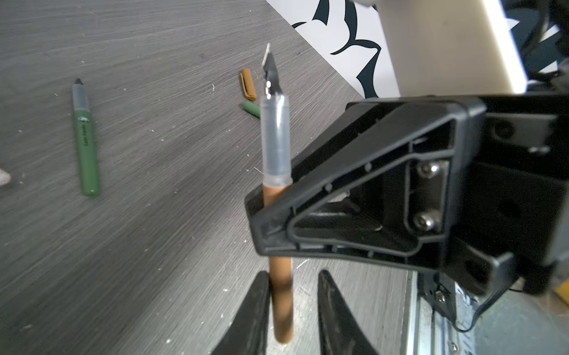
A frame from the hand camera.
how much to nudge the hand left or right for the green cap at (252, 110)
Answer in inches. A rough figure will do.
Looks like 2 in to the left.

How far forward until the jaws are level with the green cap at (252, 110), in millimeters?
244 mm or so.

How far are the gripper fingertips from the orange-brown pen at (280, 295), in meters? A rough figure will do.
Around 0.01 m, I'd say.

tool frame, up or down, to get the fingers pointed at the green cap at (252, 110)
It's up in the gripper's frame.

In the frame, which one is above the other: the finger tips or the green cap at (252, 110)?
In the frame, the green cap at (252, 110) is above the finger tips.

